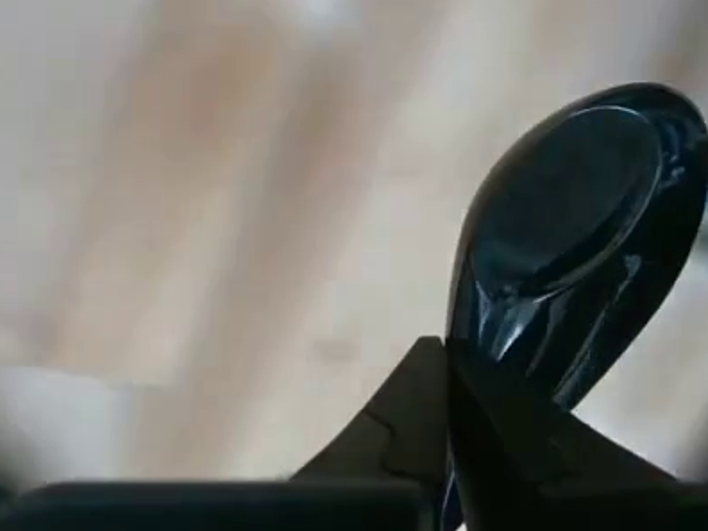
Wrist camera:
Prompt: Would you say point x=101, y=204 sits under 71 millimetres away from the camera? (yes/no)
Response: no

Prompt: Between the teardrop plate near x=578, y=206 and point x=374, y=238, which is further from where the shot was taken?
Response: point x=374, y=238

Prompt: between point x=83, y=34 and point x=471, y=512 which is further from camera
Response: point x=83, y=34

Prompt: Estimate the camera's range to point x=485, y=385. Answer in mm.
Response: around 83 millimetres

